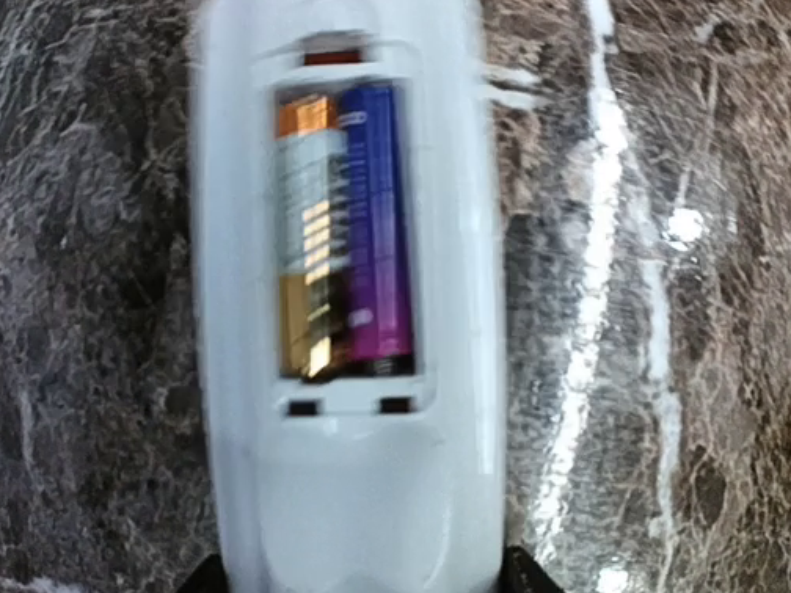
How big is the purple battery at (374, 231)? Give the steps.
True span: about 4.2 cm
Opposite edges: (366, 85), (382, 359)
Apparent span = sqrt((382 - 366)^2 + (359 - 85)^2) = 274 px
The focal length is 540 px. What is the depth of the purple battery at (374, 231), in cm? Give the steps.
Distance = focal length * true span / apparent span = 540 * 4.2 / 274 = 8.3 cm
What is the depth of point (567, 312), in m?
0.10
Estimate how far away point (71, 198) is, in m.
0.10
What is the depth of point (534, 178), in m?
0.10
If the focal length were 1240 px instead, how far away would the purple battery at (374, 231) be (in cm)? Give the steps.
Distance = focal length * true span / apparent span = 1240 * 4.2 / 274 = 19.0 cm
